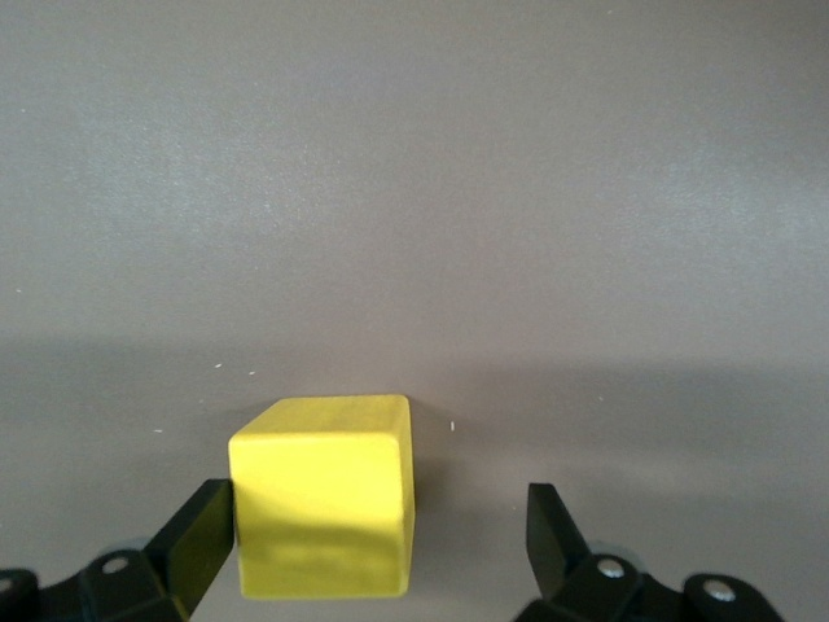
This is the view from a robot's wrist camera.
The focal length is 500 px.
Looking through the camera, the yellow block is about 140 millimeters away.
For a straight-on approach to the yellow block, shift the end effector 16 millimeters left and 20 millimeters up.
